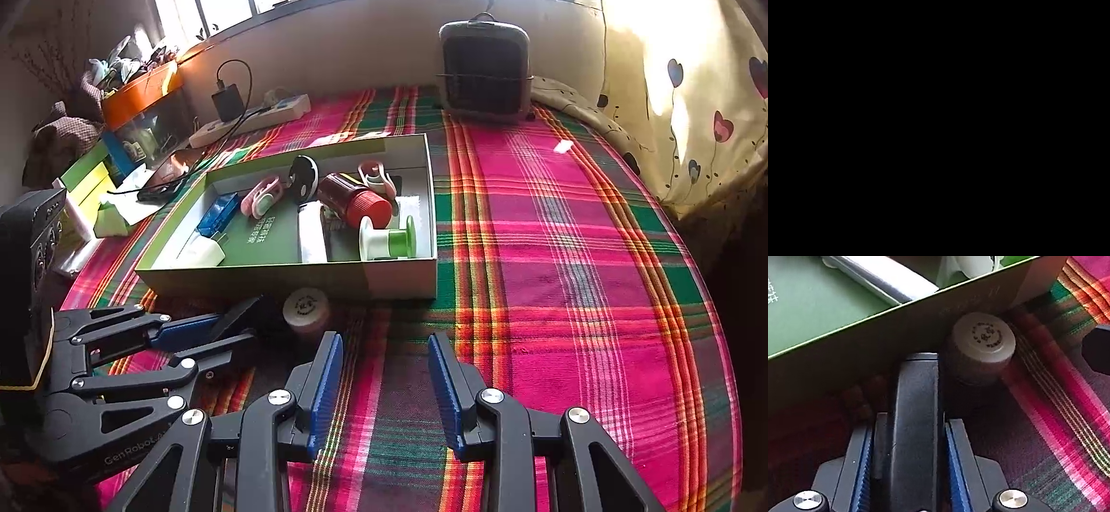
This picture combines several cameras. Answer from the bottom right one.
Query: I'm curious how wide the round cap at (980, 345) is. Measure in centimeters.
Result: Approx. 2.6 cm
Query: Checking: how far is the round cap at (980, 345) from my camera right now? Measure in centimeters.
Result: Approx. 13.8 cm
